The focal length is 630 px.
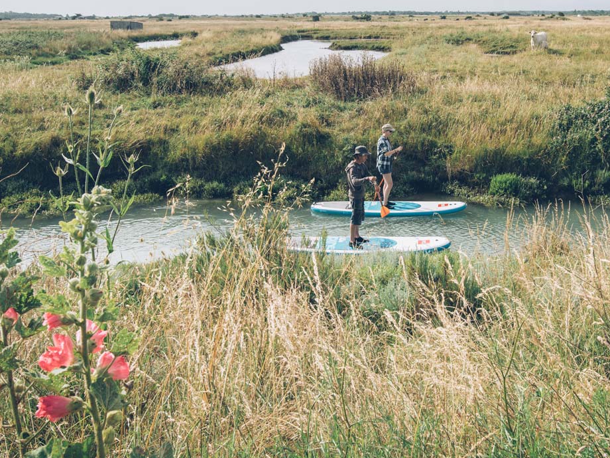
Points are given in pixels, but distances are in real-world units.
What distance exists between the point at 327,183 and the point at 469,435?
13209 millimetres

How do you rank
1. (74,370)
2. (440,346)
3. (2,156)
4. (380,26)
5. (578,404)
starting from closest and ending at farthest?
(74,370)
(578,404)
(440,346)
(2,156)
(380,26)

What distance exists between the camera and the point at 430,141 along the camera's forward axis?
15874 millimetres

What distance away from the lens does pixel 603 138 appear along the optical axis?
14.3 meters

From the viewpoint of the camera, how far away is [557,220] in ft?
38.9

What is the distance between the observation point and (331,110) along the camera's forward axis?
18.4 m

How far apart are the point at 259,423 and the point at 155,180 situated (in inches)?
527

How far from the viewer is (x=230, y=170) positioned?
16199 millimetres

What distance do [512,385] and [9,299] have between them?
2270mm

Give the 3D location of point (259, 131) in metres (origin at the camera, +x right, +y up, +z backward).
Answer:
(-1.09, 2.50, -16.27)

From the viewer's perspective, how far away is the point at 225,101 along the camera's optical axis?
18880mm

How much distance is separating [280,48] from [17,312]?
146ft

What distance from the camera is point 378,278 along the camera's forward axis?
8.38 metres

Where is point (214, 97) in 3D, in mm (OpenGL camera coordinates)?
(-2705, 4085, -19959)

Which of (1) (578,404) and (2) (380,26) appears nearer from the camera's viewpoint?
(1) (578,404)

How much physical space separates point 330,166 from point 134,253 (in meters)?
5.88

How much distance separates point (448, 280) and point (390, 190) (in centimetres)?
628

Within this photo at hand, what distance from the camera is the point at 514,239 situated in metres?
11.2

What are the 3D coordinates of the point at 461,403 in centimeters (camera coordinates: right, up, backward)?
(77, -86, -307)

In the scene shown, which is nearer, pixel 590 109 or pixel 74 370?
pixel 74 370

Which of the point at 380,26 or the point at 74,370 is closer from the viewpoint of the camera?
the point at 74,370

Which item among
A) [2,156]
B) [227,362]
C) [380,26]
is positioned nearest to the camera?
[227,362]

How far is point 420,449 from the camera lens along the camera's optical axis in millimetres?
2582
